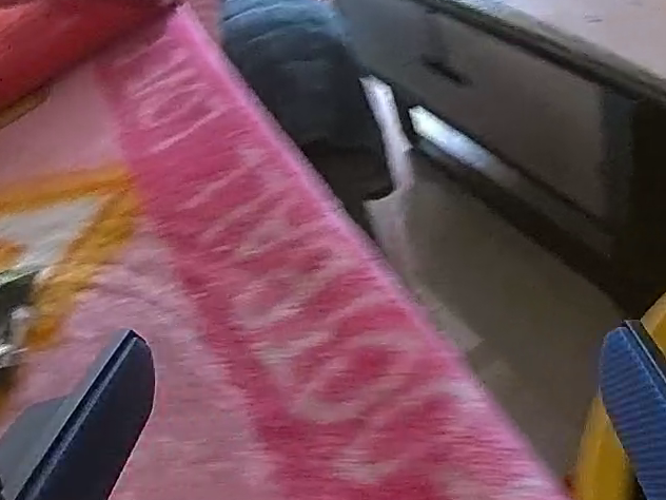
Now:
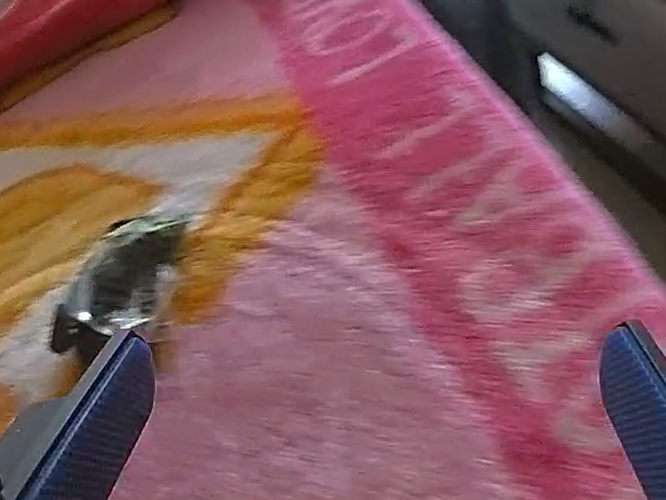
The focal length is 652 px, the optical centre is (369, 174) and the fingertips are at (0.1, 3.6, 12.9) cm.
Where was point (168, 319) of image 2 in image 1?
[23, 348]
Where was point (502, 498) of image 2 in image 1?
[254, 462]
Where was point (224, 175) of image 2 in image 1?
[69, 233]
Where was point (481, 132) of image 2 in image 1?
[260, 180]
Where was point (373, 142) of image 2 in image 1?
[180, 196]
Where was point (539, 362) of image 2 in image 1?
[288, 356]
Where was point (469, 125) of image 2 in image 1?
[252, 175]
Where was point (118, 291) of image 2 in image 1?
out of view
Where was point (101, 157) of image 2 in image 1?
out of view
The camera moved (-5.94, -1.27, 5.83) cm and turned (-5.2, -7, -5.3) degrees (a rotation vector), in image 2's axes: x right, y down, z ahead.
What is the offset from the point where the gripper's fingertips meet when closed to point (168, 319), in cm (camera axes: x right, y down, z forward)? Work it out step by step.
In image 1: (23, 348)
Lens distortion: too large to triangulate
Estimated depth ≈ 24.3 cm
Right of the camera ≈ -7.9 cm
Down from the camera ≈ 5.7 cm
From the fingertips = (right, down, depth) − fingertips = (-7.9, 5.7, 24.3) − (0.1, 3.6, 12.9) = (-8.0, 2.1, 11.4) cm
Between the fingers? no
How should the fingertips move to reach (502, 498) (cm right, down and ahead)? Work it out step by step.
In image 1: (254, 462)
Lens distortion: too large to triangulate
Estimated depth ≈ 16.4 cm
Right of the camera ≈ 3.7 cm
Down from the camera ≈ 9.1 cm
From the fingertips = (right, down, depth) − fingertips = (3.7, 9.1, 16.4) − (0.1, 3.6, 12.9) = (3.6, 5.5, 3.5) cm
Between the fingers? no
